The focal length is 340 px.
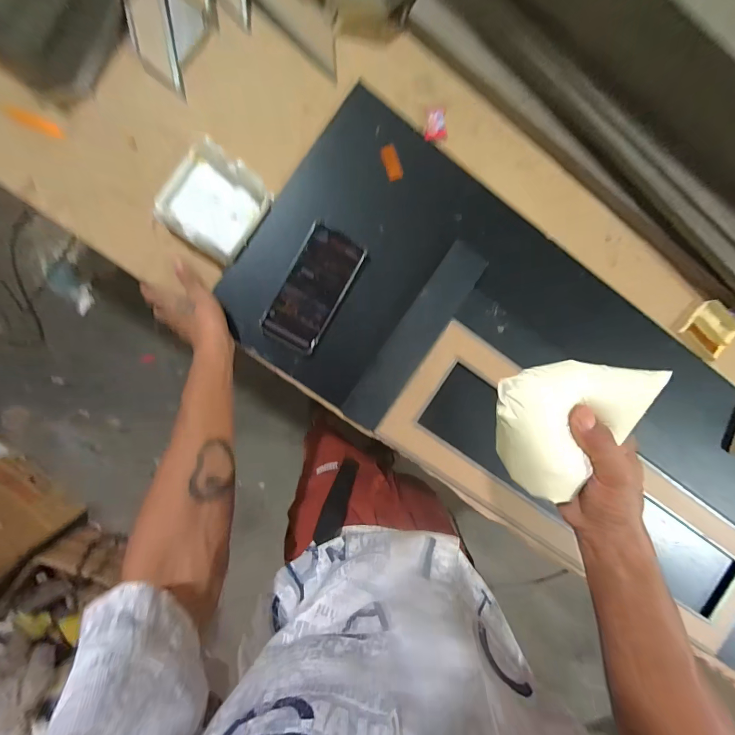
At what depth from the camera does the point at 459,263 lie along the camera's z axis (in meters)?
0.47

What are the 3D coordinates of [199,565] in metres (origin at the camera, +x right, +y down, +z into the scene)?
(-0.143, 0.169, 0.290)

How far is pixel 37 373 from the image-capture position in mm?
1118

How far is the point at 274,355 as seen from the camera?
0.45 metres

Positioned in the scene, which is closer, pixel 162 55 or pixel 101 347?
pixel 162 55

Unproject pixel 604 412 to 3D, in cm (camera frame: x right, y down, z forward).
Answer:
(18.0, 3.4, 25.9)

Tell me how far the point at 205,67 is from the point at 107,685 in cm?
60.4

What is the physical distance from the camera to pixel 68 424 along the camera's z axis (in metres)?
1.12

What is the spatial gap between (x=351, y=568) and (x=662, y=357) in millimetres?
542

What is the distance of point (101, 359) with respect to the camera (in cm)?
114.7

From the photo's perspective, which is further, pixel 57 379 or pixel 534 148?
pixel 57 379

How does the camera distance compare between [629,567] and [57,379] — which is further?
[57,379]

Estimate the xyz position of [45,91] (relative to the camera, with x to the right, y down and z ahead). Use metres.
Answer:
(-0.380, -0.326, 0.401)

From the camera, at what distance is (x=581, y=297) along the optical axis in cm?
49.2

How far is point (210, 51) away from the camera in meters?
0.43

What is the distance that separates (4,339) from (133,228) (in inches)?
42.93

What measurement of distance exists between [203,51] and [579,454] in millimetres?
613

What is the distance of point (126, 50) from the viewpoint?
406 millimetres

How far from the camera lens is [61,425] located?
1.12 m

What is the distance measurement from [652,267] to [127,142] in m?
0.74

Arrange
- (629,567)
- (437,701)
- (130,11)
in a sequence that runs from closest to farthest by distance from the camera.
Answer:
(437,701) → (629,567) → (130,11)

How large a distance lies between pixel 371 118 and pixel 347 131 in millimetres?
36

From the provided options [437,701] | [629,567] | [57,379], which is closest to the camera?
[437,701]
